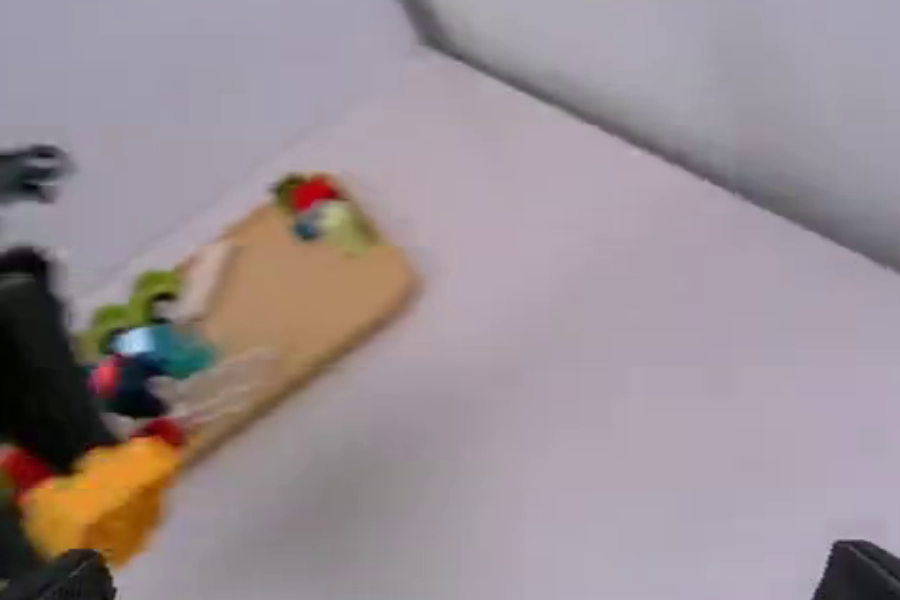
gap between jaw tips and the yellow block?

around 15.0 cm

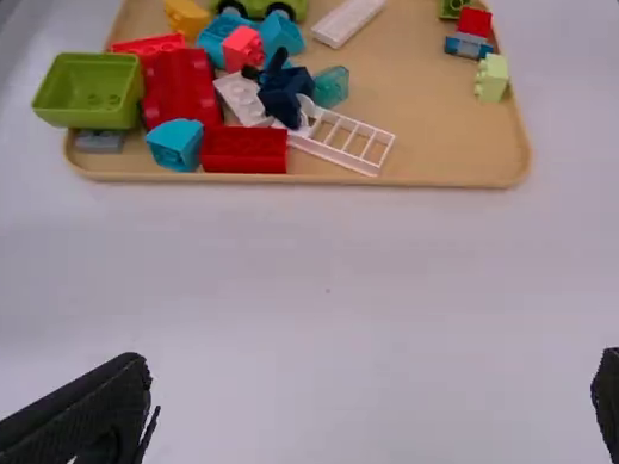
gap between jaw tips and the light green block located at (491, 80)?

around 37.4 cm

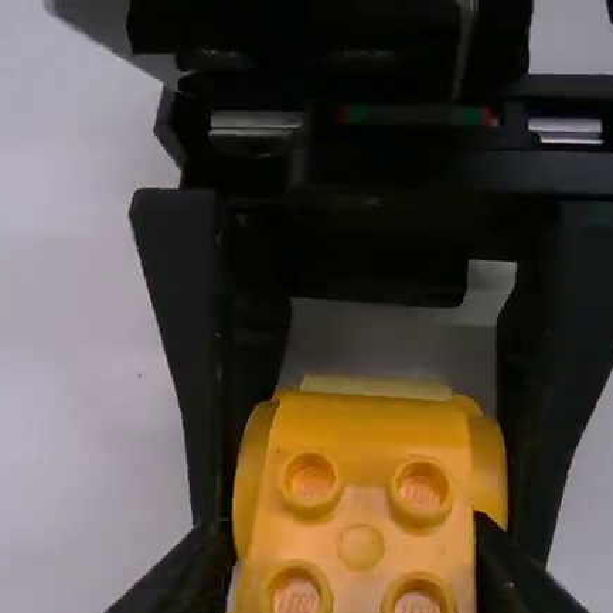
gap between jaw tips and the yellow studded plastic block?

around 1.4 cm

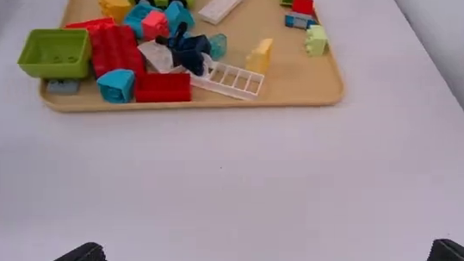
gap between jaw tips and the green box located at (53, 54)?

around 42.5 cm

